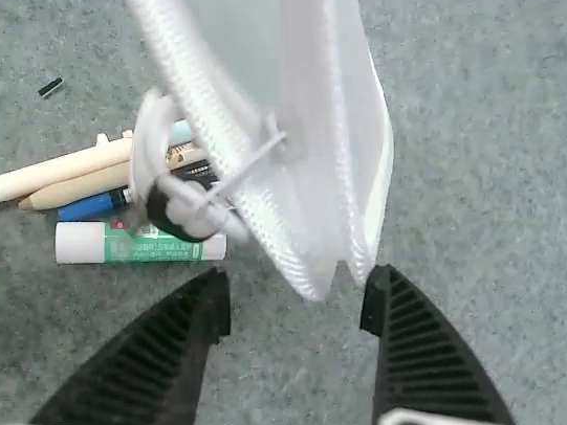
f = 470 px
Farther one, the cream pen at pixel (43, 174) or pixel (422, 91)?
pixel (422, 91)
Along the optical axis, what's the offset from the glue stick at pixel (138, 244) to pixel (535, 366)? No need to be exact.
~11 cm
How far do you reckon the cream pen at pixel (43, 174) is from pixel (269, 417)? No need to be exact.
~18 cm
Depth reading at the blue pen at pixel (92, 205)? No need to be exact.
~23 cm
